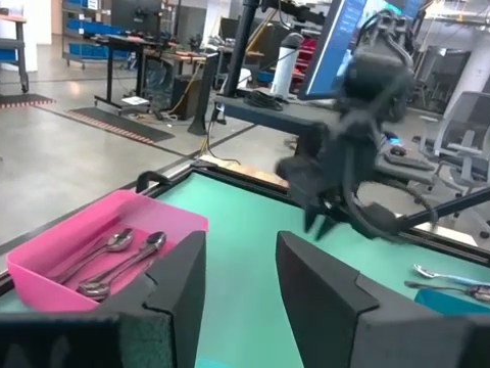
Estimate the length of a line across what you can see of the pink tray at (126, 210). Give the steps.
Actual size ~ 27.2 cm
Edges: (20, 298), (176, 208)
Size in pixels = sqrt((176 - 20)**2 + (298 - 208)**2) = 180 px
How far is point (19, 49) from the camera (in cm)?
448.5
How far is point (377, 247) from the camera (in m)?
0.72
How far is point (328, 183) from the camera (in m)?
0.41
